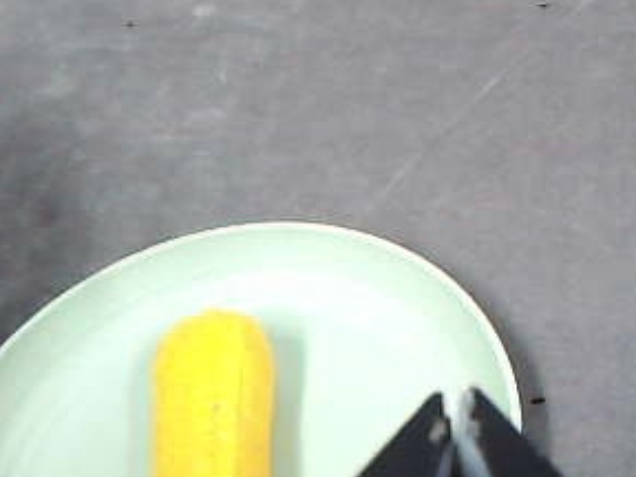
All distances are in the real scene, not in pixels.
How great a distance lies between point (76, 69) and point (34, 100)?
1.12 inches

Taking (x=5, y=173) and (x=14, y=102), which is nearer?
(x=5, y=173)

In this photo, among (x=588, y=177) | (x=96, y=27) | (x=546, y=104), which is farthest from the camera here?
(x=96, y=27)

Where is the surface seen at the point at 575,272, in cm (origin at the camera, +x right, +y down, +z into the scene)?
(10.4, 1.4, 39.5)

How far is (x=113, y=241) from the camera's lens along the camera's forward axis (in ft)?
1.50

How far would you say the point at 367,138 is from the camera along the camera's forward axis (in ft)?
1.55

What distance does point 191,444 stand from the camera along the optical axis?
32.6 centimetres

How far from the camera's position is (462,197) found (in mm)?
435

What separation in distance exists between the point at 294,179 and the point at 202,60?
112mm

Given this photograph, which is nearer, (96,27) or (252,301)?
(252,301)

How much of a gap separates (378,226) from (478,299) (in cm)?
6.1

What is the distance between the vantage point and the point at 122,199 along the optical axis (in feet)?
1.55

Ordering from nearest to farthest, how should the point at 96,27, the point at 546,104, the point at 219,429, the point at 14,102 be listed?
the point at 219,429 < the point at 546,104 < the point at 14,102 < the point at 96,27

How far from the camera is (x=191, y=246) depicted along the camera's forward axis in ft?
1.34

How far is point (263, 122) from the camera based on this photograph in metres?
0.49

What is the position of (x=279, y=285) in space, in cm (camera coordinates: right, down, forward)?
(-1.5, 1.9, 40.5)

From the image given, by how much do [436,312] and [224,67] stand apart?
0.22m

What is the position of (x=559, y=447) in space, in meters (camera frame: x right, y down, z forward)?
(0.085, 0.074, 0.344)

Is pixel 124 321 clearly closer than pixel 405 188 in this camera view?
Yes

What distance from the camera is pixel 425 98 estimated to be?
485 mm

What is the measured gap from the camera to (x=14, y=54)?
569 millimetres

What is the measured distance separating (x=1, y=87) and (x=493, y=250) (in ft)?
0.95
